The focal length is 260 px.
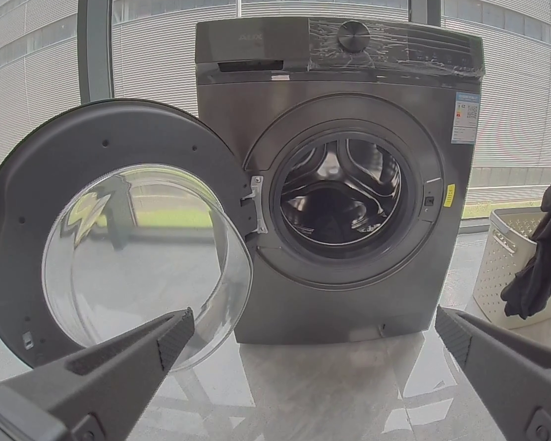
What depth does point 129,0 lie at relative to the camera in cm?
86.8

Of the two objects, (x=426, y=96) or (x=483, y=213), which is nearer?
(x=426, y=96)

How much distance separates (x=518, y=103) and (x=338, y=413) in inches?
61.02

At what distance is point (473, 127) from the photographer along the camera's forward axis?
0.43 metres

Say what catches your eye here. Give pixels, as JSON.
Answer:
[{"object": "machine", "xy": [344, 168]}]

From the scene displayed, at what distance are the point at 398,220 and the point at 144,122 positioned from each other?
0.54 meters

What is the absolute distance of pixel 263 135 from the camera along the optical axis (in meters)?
0.47

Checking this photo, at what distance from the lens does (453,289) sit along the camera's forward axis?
2.851 feet

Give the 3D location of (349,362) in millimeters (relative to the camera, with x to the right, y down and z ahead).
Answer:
(198, 410, 678)

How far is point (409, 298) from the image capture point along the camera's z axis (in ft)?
2.10

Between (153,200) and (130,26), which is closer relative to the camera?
(153,200)

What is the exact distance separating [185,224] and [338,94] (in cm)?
34.3

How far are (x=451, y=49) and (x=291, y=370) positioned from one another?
86.3 cm

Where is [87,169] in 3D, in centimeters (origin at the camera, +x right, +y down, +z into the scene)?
(-21.9, -5.1, 26.4)

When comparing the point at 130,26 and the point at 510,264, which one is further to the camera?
the point at 130,26

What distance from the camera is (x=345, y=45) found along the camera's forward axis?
373mm

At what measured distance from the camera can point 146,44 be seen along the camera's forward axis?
0.96 metres

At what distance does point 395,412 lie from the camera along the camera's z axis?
1.724 feet
